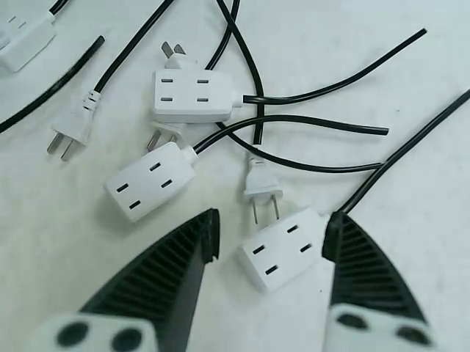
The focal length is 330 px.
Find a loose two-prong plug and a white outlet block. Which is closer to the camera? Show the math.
Loose two-prong plug: pixel (262, 183), depth ≈ 20.0 cm
White outlet block: pixel (283, 248), depth ≈ 17.6 cm
Comparison: 17.6 < 20.0
Closer to the camera: white outlet block
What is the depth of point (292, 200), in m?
0.208
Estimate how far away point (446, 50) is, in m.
0.240
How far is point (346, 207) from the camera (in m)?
0.199
